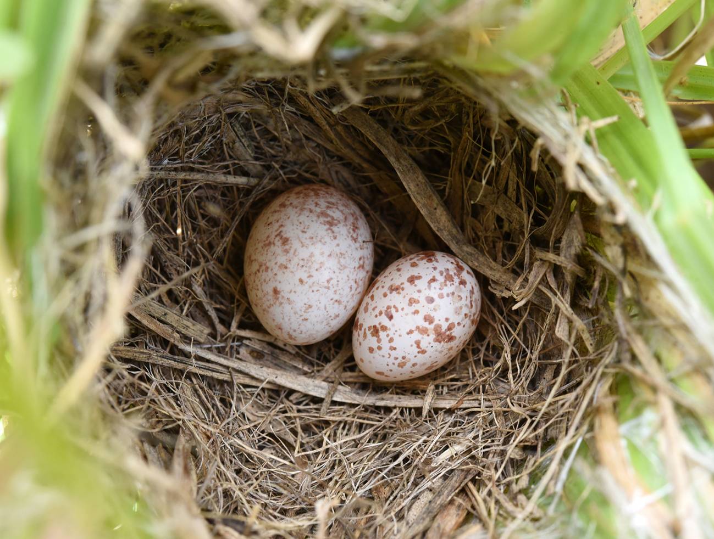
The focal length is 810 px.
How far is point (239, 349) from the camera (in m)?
0.101
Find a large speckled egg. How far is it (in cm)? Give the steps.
Pixel: (308, 263)
Endpoints: (291, 343), (325, 186)
Apparent span = sqrt((325 - 291)^2 + (343 - 186)^2) = 161 px
True span ≈ 1.9 cm
Distance = focal length * true span / apparent span = 810 * 1.9 / 161 = 9.6 cm
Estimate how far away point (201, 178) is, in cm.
9.6
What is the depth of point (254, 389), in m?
0.097
